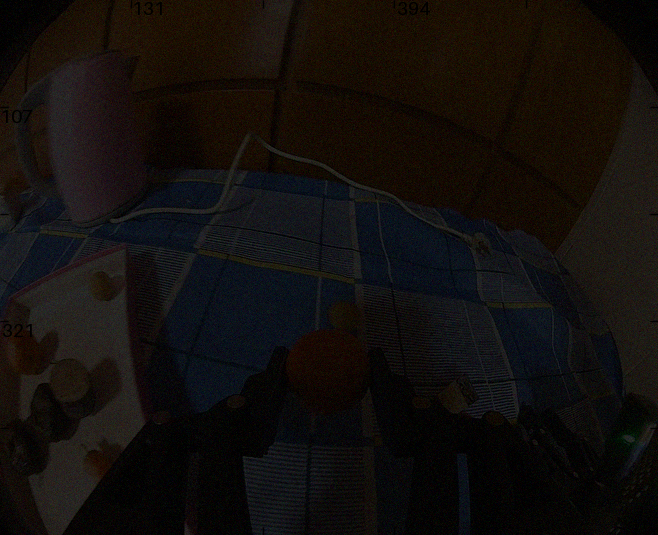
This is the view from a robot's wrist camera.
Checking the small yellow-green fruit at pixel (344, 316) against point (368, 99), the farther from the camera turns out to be point (368, 99).
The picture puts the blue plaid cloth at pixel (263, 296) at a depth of 0.222 m.
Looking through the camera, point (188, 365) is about 0.162 m away.
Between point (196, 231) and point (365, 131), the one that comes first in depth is point (196, 231).
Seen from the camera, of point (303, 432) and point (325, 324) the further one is point (325, 324).
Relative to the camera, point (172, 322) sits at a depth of 0.180 m.
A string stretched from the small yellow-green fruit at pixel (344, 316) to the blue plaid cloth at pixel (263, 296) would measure 0.074 m.
